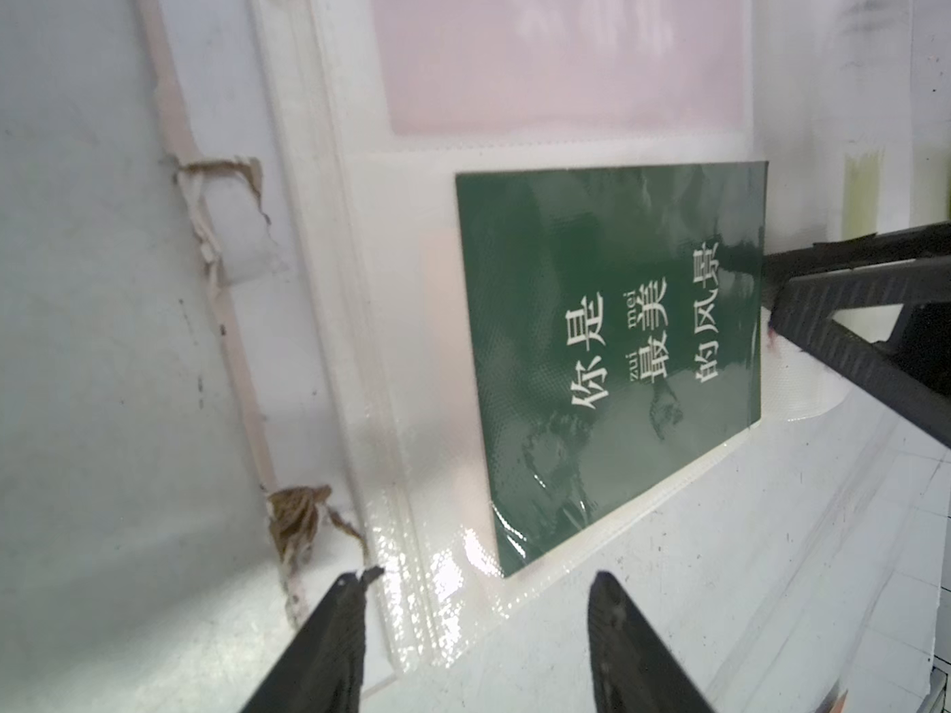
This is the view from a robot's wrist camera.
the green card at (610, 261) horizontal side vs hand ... right
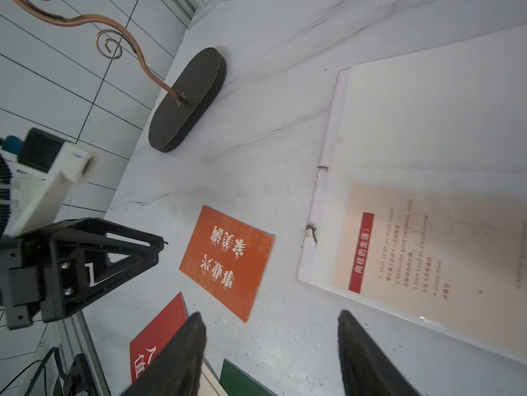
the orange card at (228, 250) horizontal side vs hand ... left
